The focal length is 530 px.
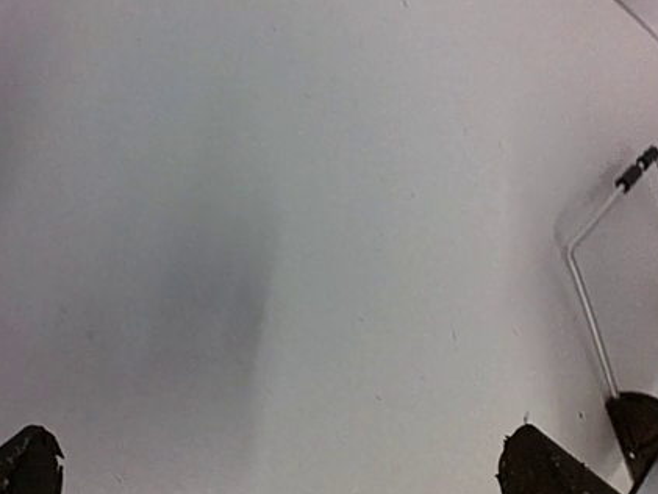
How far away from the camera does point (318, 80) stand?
22.8 centimetres

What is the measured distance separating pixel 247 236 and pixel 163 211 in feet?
0.108

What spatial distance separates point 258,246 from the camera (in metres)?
0.198

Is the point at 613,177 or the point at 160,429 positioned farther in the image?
the point at 613,177

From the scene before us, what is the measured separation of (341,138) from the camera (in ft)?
0.745

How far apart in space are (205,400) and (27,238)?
0.082 metres

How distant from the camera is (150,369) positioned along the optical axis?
0.170 metres

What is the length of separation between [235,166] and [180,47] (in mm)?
56

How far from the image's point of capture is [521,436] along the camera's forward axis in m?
0.095

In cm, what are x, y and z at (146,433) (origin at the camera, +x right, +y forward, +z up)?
(-6.0, 16.5, -6.4)

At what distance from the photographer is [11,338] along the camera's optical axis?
0.150 meters

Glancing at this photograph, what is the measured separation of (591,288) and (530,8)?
196 millimetres

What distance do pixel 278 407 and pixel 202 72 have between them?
134 mm

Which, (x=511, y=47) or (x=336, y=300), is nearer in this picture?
(x=336, y=300)

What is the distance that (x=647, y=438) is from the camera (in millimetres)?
267

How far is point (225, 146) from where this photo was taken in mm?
201

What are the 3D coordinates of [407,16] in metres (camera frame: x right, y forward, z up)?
(0.044, 0.267, 0.123)

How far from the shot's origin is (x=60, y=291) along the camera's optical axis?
0.161 meters

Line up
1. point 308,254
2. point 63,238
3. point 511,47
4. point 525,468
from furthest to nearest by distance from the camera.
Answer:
point 511,47 > point 308,254 > point 63,238 > point 525,468

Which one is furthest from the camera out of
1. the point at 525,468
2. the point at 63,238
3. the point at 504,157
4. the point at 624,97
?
the point at 624,97

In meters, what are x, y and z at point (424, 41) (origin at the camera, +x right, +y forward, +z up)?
(0.053, 0.268, 0.109)

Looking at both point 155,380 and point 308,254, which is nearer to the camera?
point 155,380
